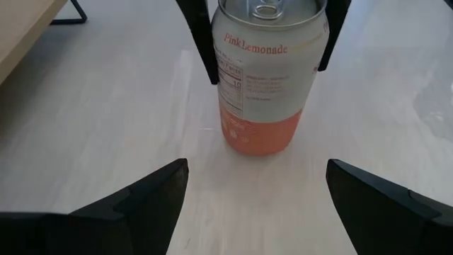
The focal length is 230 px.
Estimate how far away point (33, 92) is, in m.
0.262
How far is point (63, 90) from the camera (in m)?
0.262
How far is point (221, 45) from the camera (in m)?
0.122
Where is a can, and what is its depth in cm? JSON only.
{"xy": [267, 74], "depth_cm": 12.1}
